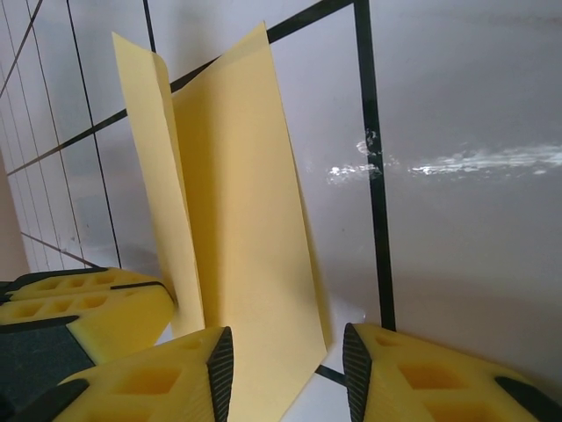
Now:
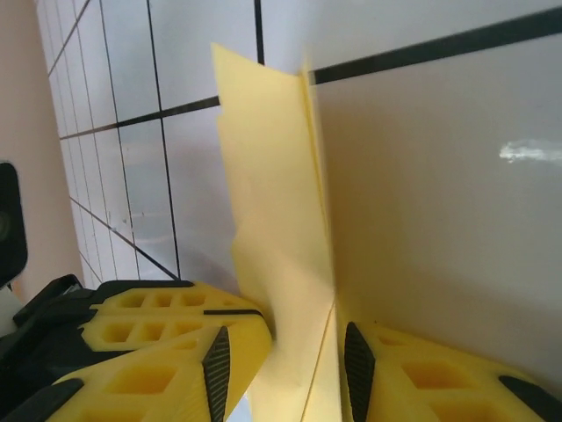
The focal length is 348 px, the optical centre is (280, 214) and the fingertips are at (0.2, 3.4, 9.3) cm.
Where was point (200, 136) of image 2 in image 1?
[126, 141]
